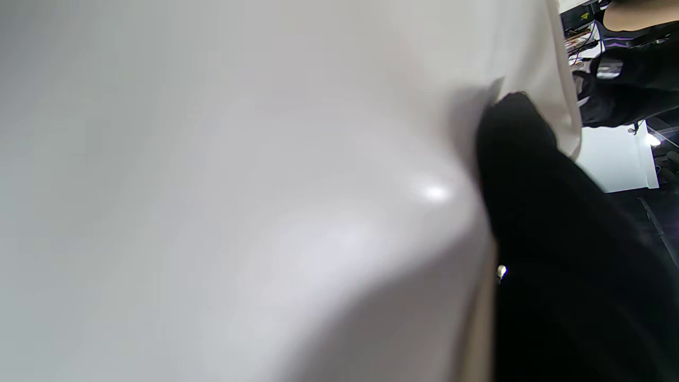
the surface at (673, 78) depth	18.9cm
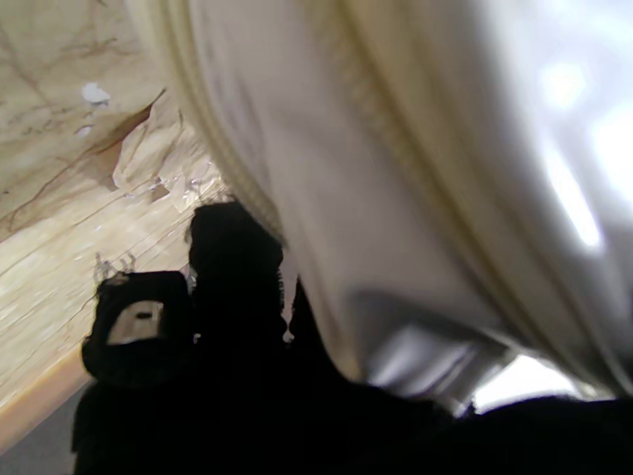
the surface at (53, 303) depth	22.5cm
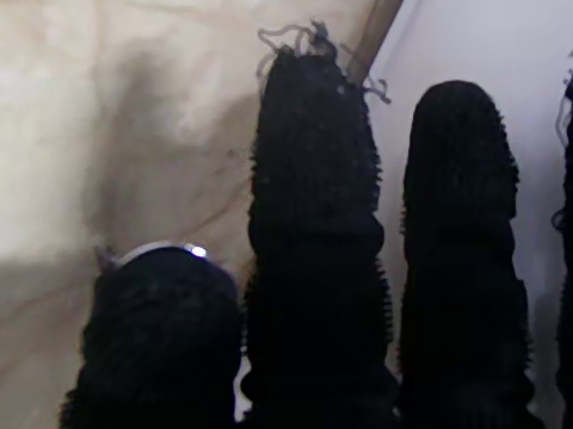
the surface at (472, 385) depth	9.4cm
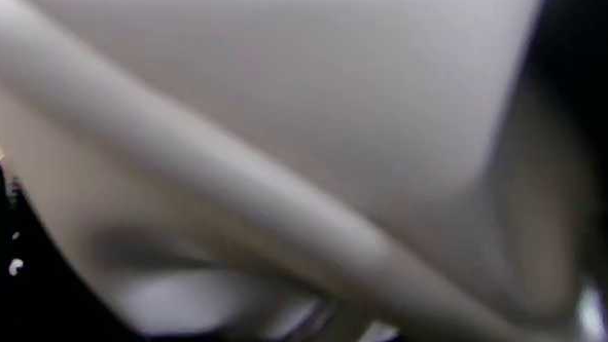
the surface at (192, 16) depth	6.7cm
